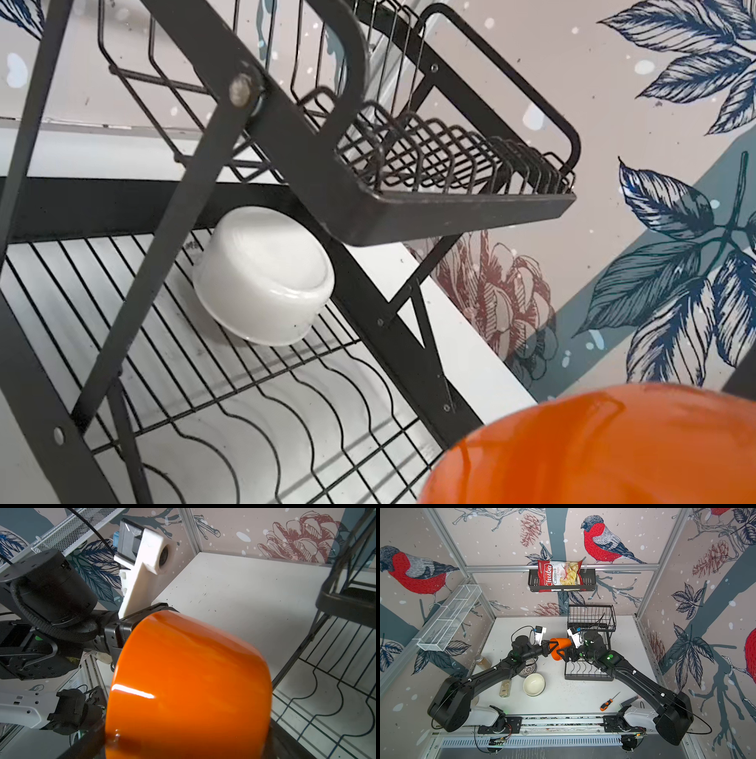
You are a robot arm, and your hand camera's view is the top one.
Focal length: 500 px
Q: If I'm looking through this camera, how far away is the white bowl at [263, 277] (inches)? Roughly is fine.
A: The depth is 15 in.
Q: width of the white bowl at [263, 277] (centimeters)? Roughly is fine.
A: That'd be about 10 cm.
